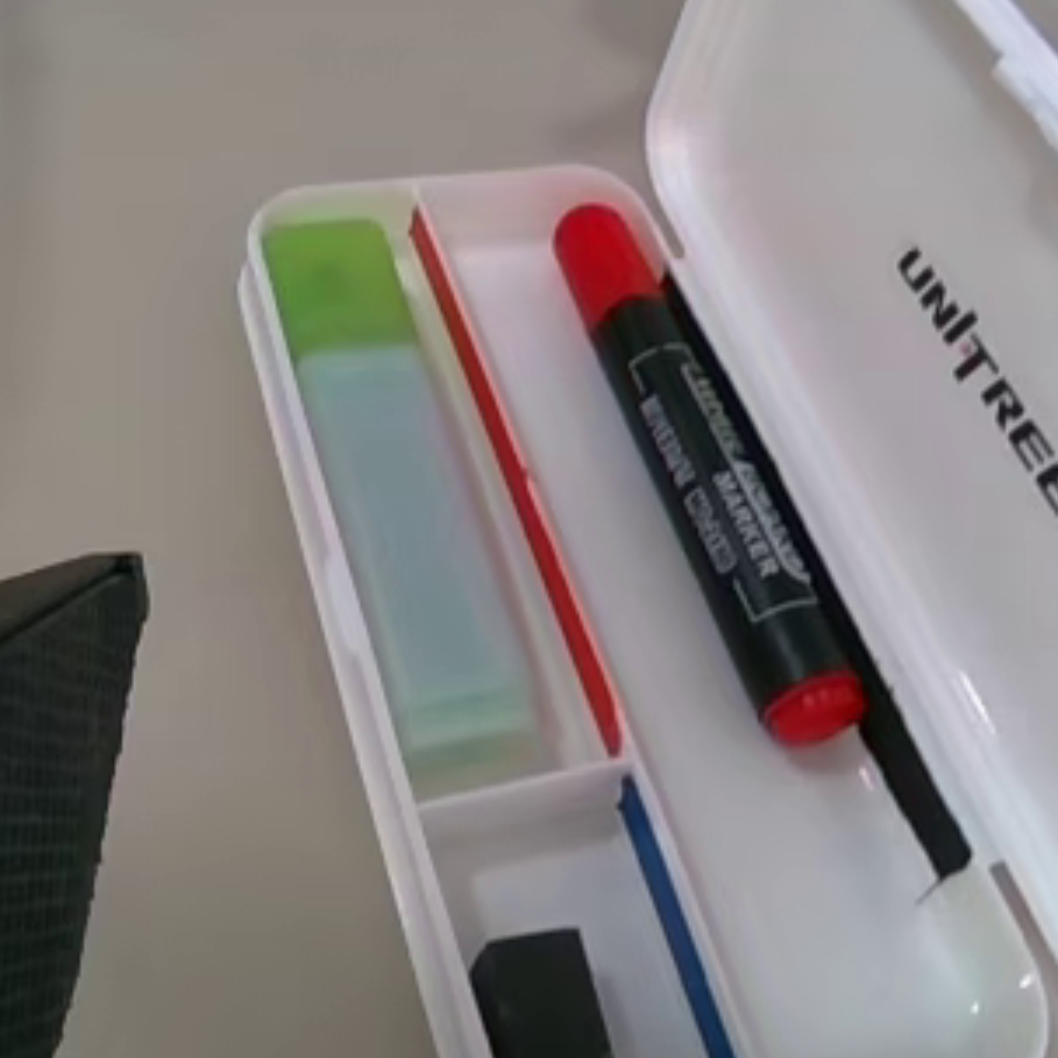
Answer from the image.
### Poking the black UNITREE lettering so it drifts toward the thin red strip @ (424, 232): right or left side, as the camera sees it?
right

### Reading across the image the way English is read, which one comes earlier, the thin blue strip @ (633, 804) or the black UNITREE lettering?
the thin blue strip

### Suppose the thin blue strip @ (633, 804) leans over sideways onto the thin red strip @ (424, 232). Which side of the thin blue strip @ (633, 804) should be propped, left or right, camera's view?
left

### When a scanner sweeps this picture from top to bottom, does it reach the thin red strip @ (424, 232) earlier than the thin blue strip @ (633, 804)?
yes

